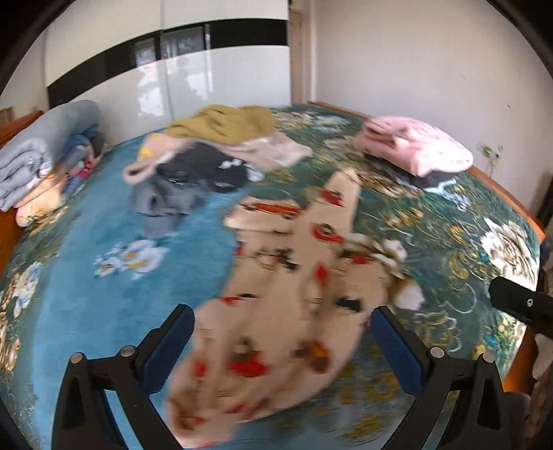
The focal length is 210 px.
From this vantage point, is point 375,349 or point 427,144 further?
point 427,144

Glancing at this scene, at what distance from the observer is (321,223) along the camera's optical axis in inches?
12.21

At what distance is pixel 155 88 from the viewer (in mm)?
1073

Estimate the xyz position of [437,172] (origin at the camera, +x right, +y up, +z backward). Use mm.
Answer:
(376, 167, -382)

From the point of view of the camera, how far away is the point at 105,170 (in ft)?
2.31

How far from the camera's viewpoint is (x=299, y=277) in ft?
0.80

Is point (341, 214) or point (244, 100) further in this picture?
point (244, 100)

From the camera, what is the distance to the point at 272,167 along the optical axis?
0.47 metres

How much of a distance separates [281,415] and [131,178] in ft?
1.50

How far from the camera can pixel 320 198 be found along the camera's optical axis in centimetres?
35.7

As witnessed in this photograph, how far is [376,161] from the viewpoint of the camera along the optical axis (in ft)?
1.58

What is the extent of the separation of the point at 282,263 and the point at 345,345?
0.12 metres

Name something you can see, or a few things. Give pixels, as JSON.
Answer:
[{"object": "blue-green floral bedspread", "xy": [86, 242]}]

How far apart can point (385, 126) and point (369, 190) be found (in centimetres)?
16.2

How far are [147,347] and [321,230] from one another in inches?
10.62

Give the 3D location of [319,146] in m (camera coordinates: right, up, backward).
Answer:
(0.127, 0.307, -0.626)

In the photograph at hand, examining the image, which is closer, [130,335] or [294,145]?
[130,335]

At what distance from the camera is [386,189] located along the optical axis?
1.415 ft
